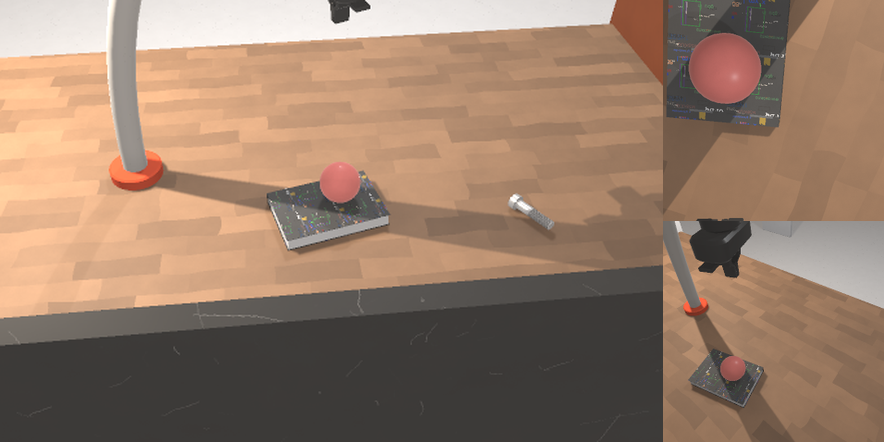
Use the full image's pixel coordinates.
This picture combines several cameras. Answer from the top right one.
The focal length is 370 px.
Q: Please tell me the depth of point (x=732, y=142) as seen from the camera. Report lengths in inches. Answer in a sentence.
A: It's roughly 16.7 inches from the lens.
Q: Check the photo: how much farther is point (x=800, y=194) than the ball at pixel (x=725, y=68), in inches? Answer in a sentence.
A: Point (x=800, y=194) sits 4.5 inches further back.
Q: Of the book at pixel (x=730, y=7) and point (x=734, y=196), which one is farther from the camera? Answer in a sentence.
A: Point (x=734, y=196) is further away.
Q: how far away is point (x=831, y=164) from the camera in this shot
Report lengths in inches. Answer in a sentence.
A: That's 16.6 inches.
